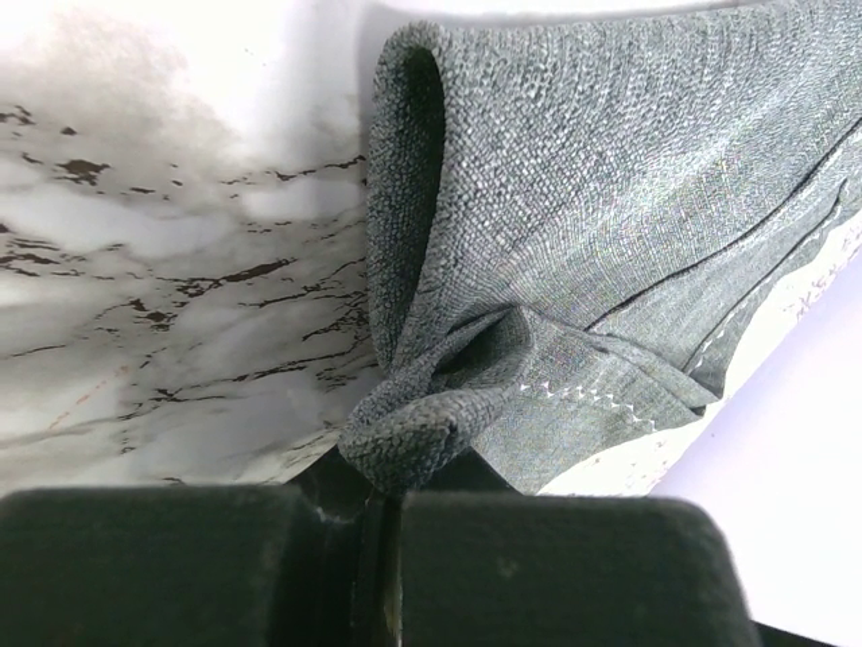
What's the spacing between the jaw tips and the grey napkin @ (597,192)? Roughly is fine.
approx. 7 centimeters
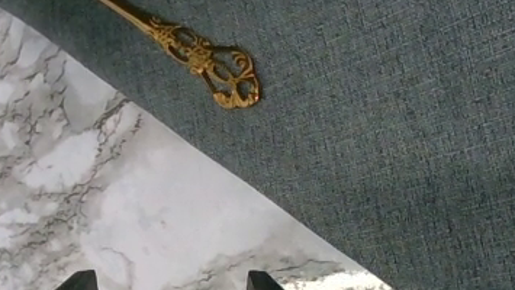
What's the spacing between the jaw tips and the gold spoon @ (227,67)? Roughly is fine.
approx. 12 centimeters
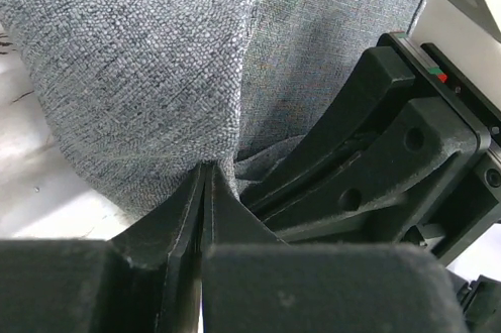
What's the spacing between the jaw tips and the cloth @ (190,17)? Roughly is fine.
approx. 6 centimeters
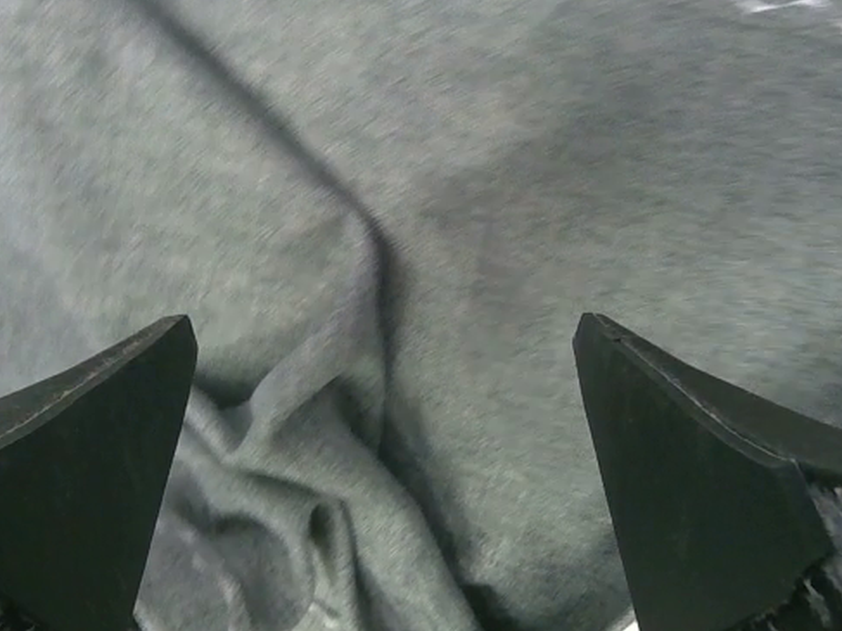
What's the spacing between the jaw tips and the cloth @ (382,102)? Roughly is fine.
approx. 8 centimeters
